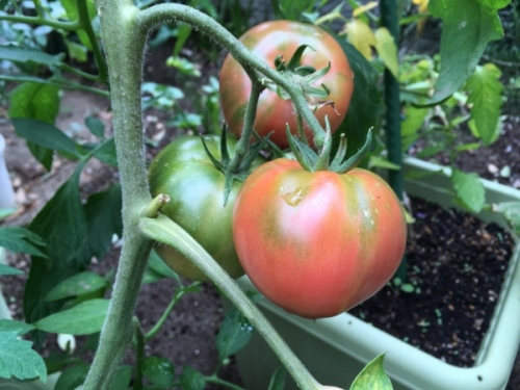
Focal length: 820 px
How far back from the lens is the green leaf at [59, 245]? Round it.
about 54cm
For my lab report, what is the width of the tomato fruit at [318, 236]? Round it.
about 8cm
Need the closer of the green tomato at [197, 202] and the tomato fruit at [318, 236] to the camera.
the tomato fruit
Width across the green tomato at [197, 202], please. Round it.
about 7cm
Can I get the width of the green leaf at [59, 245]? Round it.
about 5cm
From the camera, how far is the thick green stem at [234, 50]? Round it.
about 37cm
